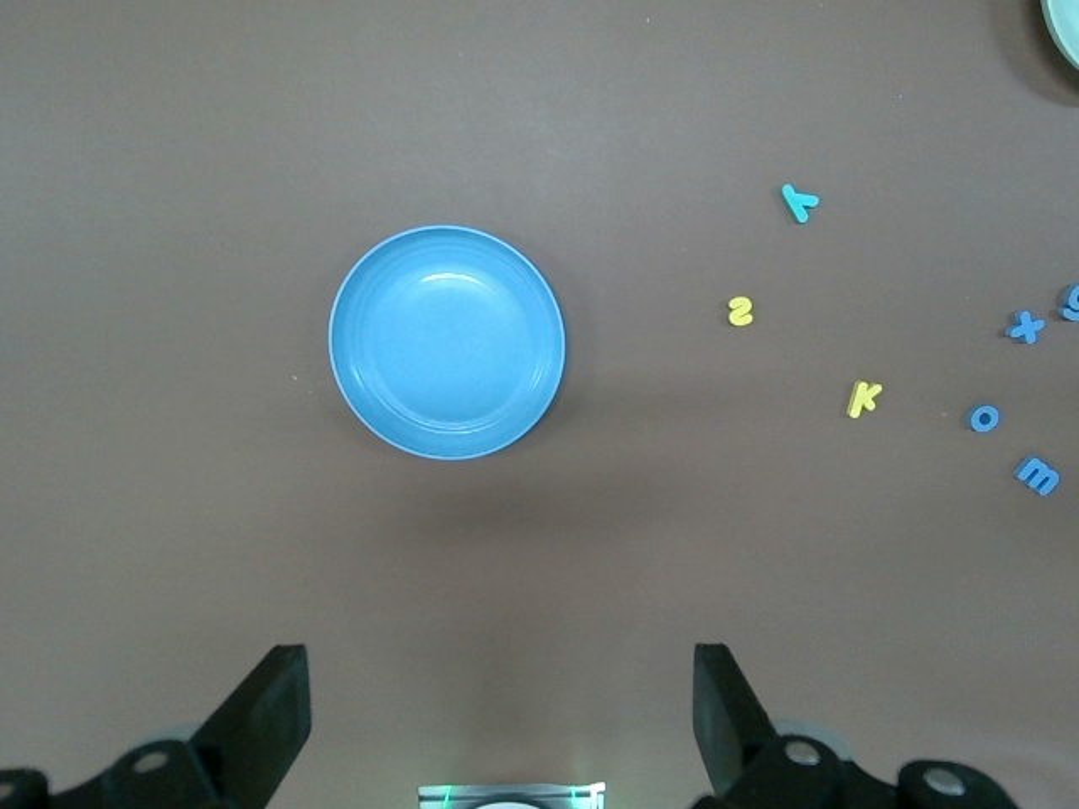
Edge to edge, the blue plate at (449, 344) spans 20 centimeters.
